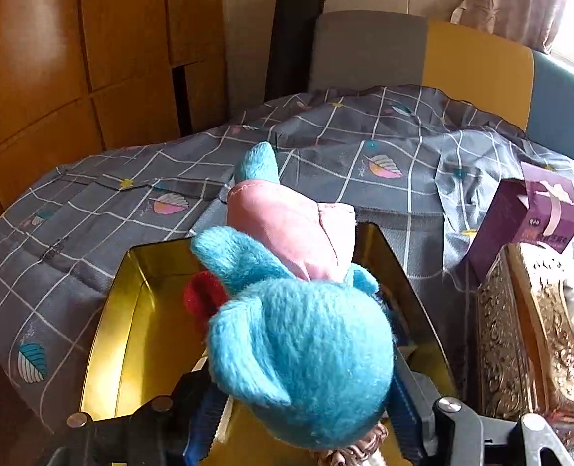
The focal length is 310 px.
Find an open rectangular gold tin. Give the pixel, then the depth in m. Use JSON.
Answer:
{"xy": [133, 314], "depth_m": 0.292}

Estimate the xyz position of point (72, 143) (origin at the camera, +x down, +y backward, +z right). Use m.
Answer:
(-0.277, -0.695, -0.620)

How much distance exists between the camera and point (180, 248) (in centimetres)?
31.5

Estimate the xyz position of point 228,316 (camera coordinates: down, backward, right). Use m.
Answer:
(0.022, -0.077, -0.016)

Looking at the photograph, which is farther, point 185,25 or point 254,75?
point 254,75

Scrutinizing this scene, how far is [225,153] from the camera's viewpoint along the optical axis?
23.64 inches

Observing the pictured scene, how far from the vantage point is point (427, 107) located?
2.554ft

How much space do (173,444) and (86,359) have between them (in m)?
0.28

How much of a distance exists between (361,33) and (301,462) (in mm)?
1106

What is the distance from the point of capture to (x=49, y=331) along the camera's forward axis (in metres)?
0.27

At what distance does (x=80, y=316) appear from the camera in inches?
11.50

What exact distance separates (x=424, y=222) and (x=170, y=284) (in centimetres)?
33.0

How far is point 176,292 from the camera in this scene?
32.1 cm

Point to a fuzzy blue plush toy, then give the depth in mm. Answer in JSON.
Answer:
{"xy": [298, 338], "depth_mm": 74}

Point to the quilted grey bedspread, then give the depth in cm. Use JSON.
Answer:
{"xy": [64, 234], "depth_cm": 42.5}

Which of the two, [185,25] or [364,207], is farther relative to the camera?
[185,25]

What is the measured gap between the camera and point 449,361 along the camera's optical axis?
0.24 metres

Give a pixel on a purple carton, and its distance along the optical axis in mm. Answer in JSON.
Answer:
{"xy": [523, 219], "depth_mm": 237}

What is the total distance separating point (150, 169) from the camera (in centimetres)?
57.2

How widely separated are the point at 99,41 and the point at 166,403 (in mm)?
1008

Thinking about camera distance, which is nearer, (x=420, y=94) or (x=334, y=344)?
(x=334, y=344)

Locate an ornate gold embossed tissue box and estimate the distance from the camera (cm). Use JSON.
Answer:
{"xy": [553, 348], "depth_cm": 12.8}
